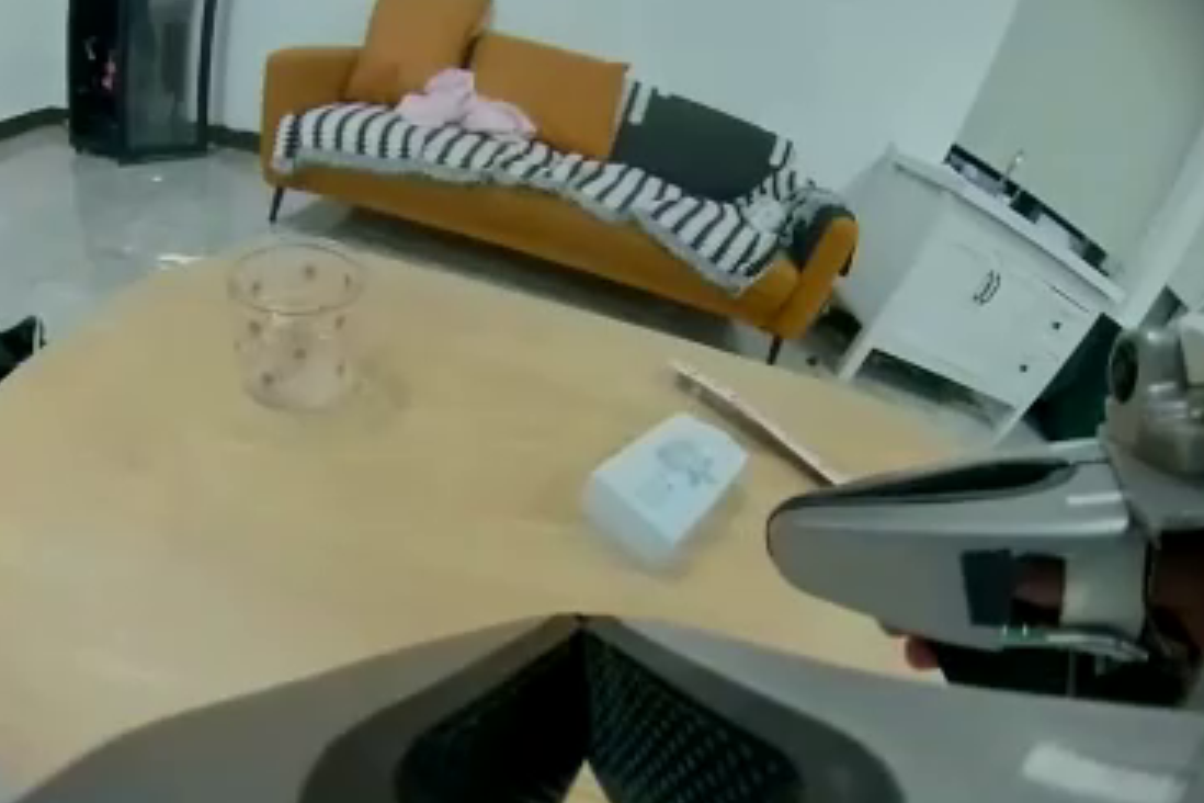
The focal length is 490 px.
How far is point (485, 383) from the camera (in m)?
0.396
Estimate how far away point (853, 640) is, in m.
0.289
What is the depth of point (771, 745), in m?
0.057
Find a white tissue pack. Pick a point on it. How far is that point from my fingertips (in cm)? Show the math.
Where the fingertips would meet: at (610, 602), depth ≈ 11.0 cm
White tissue pack: at (662, 482), depth ≈ 31.3 cm
Ahead = object depth - fingertip depth = 31.3 - 11.0 = 20.3 cm
Right of the fingertips ≈ 4.8 cm
Down from the fingertips ≈ 1.6 cm
Straight-line distance = √(ahead² + right² + down²) = √(20.3² + 4.8² + 1.6²) = 20.9 cm
